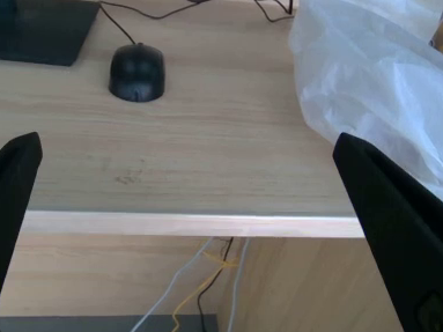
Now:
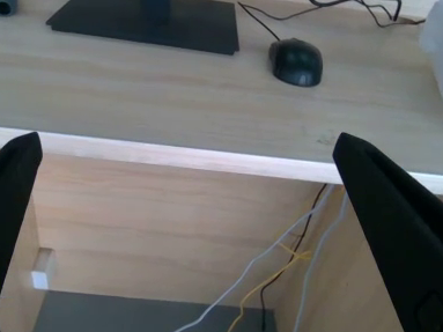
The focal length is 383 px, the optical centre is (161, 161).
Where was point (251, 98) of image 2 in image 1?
[63, 124]
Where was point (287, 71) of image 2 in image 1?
[123, 83]
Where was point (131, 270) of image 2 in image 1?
[57, 287]
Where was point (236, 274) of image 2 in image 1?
[169, 283]
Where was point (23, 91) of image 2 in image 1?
out of view
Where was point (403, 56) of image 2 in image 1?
[282, 54]
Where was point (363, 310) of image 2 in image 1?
[283, 320]
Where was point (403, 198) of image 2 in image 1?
on the gripper
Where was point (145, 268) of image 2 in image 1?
[72, 285]
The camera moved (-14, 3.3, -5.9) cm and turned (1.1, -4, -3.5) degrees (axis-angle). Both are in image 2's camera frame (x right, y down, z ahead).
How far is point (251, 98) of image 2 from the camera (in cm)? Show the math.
In image 1: (63, 124)
Lens distortion: small
Corrected for the turn = (63, 124) rotated by (-1.1, 4, 3.5) degrees = (93, 127)
Parallax in x = 93 - 251 = -158 px
Pixels from centre = 93 - 161 = -68 px
Depth = (focal length * move right - pixels from centre * move ahead) / parallax = (383 * (-14) - (-68) * (-5.9)) / (-158) = (-5362 - 401.2) / (-158) = -5763.2 / (-158) = 36.5 cm
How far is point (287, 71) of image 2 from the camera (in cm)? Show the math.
In image 1: (123, 83)
Lens distortion: small
Corrected for the turn = (123, 83) rotated by (-1.1, 4, 3.5) degrees = (154, 90)
Parallax in x = 154 - 287 = -133 px
Pixels from centre = 154 - 161 = -7 px
Depth = (focal length * move right - pixels from centre * move ahead) / parallax = (383 * (-14) - (-7) * (-5.9)) / (-133) = (-5362 - 41.3) / (-133) = -5403.3 / (-133) = 40.6 cm
